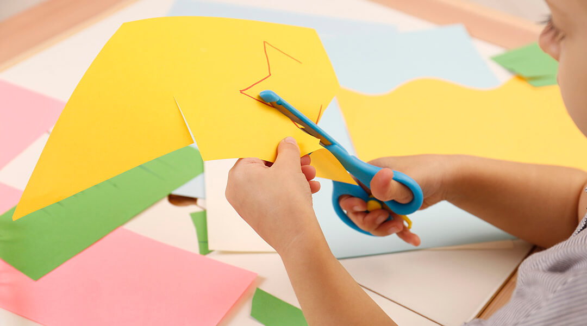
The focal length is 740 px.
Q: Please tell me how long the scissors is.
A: roughly 15.4 centimeters
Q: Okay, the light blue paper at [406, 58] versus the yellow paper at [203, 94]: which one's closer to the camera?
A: the yellow paper
